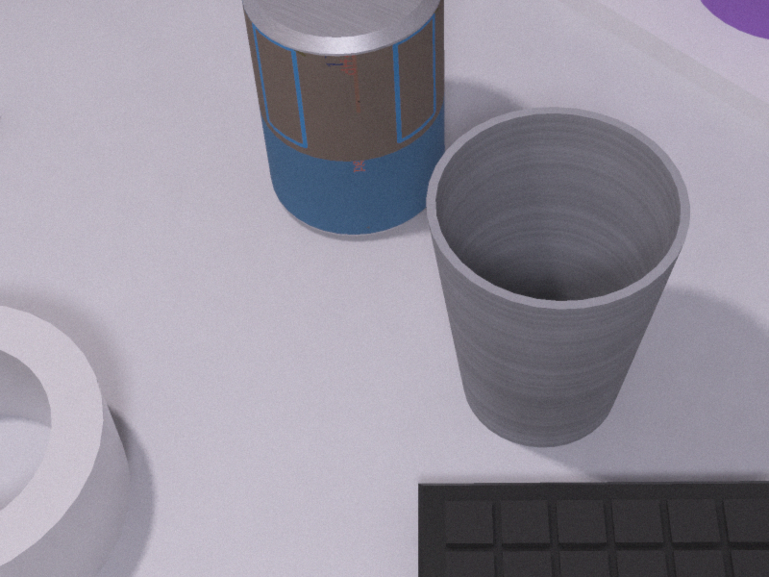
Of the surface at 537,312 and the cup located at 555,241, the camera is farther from the cup located at 555,241.
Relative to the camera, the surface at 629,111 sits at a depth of 59.4 centimetres.
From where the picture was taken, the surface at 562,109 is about 45.2 centimetres away.
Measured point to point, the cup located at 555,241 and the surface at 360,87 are 9.0 centimetres apart.
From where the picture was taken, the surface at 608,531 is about 46.0 centimetres away.
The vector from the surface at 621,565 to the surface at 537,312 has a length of 10.0 centimetres.
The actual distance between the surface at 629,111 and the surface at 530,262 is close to 12.6 centimetres.
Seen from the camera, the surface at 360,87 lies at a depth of 48.5 centimetres.
